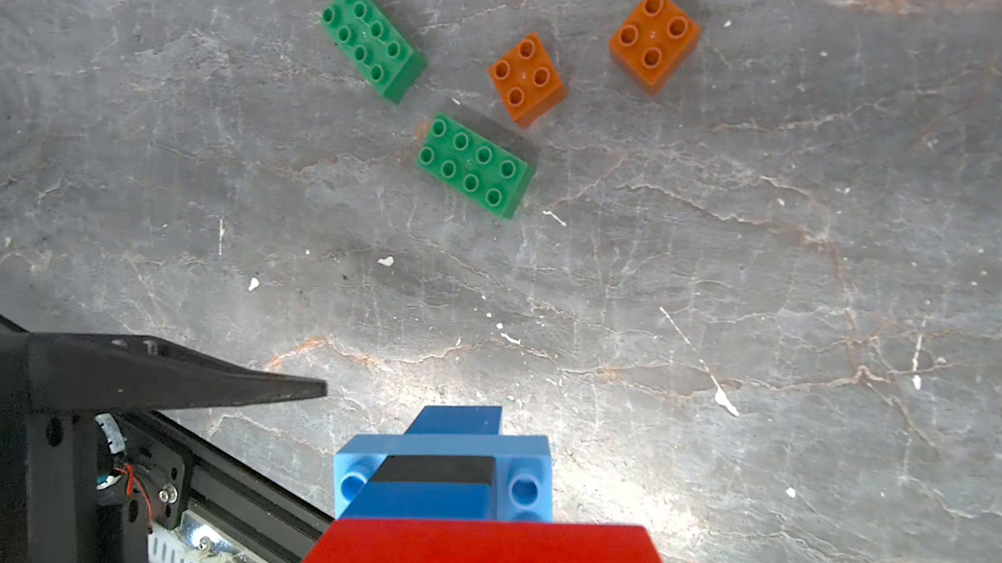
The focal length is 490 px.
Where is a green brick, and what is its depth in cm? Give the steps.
Pixel: (355, 23)
Edges: (333, 0), (410, 86)
Apparent size = sqrt((410 - 333)^2 + (86 - 0)^2) = 115 px
True size: about 6.8 cm
Depth = focal length * true size / apparent size = 490 * 6.8 / 115 = 29.0 cm
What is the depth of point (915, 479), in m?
0.245
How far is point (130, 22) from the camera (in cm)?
38.5
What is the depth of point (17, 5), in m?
0.428
